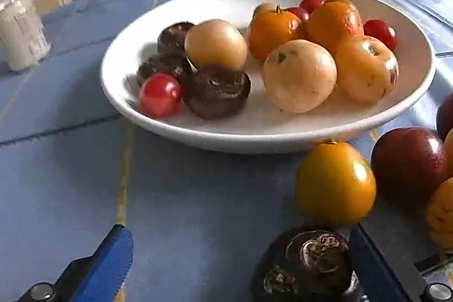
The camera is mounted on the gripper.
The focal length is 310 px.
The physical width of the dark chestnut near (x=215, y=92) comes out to 4.2cm.
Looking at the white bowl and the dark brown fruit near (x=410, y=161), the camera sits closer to the dark brown fruit.
